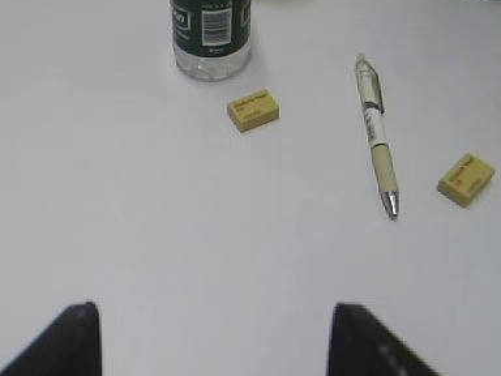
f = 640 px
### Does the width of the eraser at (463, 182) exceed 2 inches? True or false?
False.

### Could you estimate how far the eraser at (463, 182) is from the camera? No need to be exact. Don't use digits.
Sixteen inches.

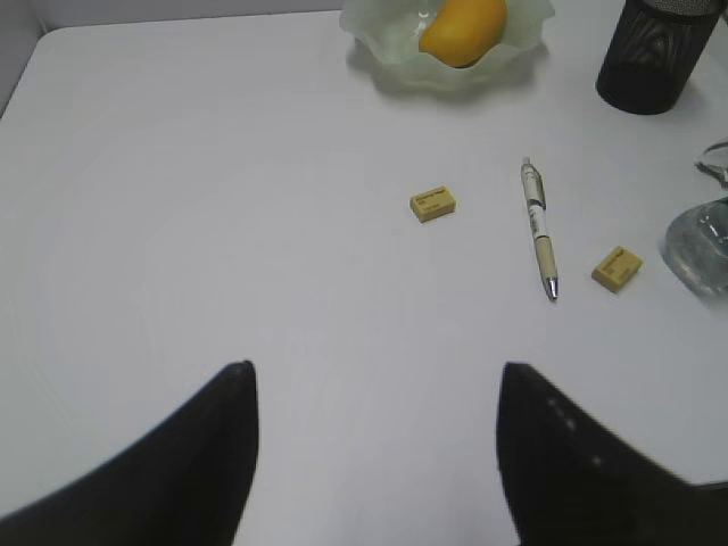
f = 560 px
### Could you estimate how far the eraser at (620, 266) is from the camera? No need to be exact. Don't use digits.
Sixteen inches.

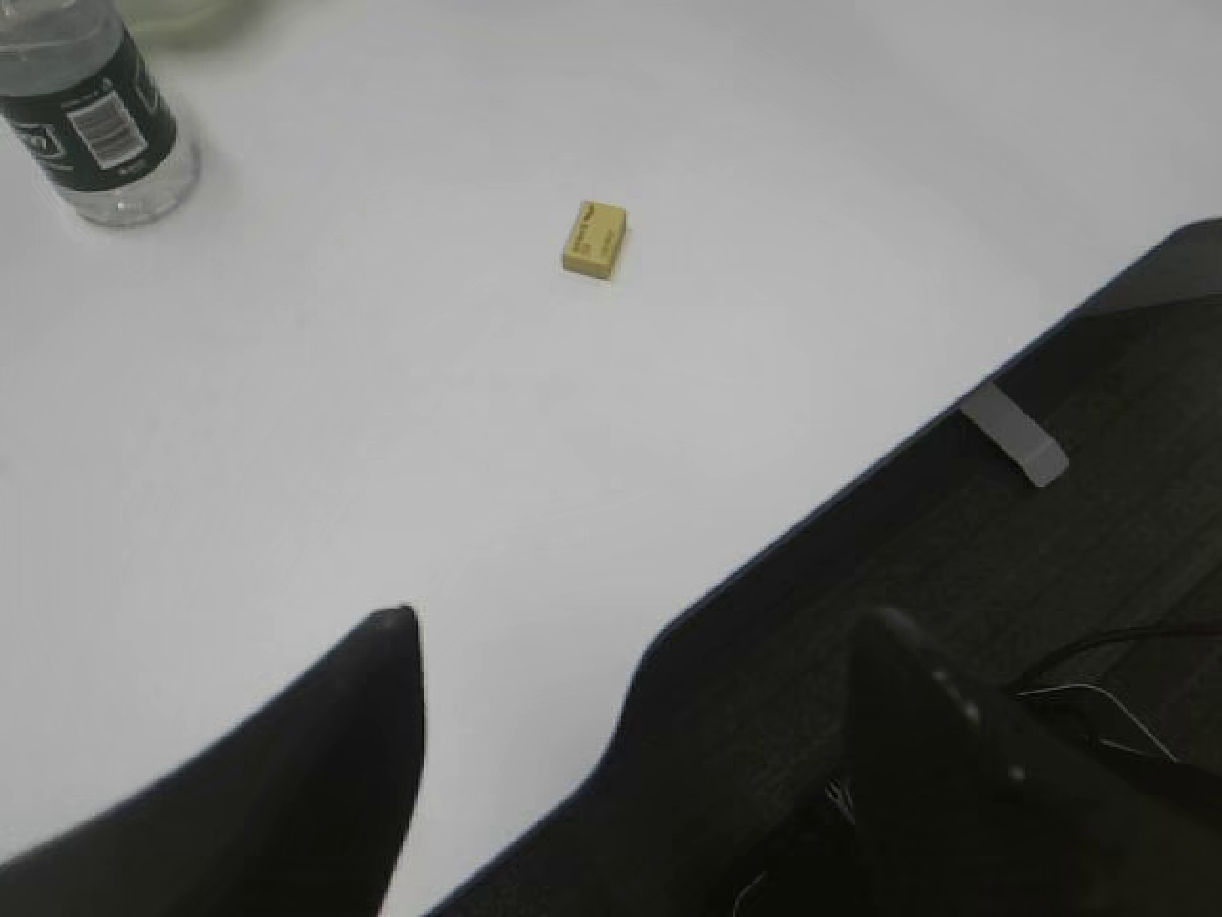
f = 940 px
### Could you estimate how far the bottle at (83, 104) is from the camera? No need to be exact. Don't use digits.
Fourteen inches.

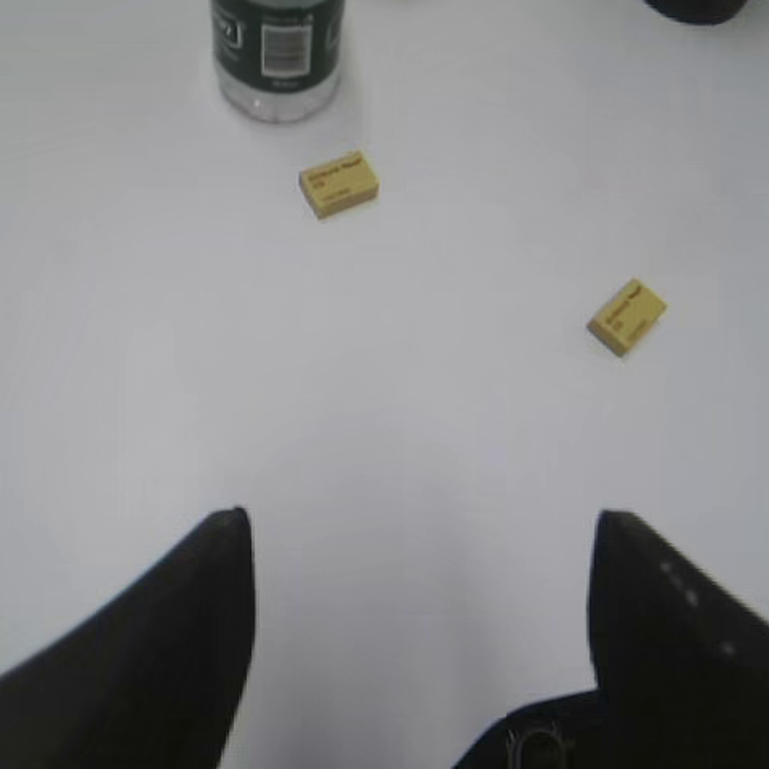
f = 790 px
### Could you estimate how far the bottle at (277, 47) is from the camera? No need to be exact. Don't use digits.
Thirteen inches.

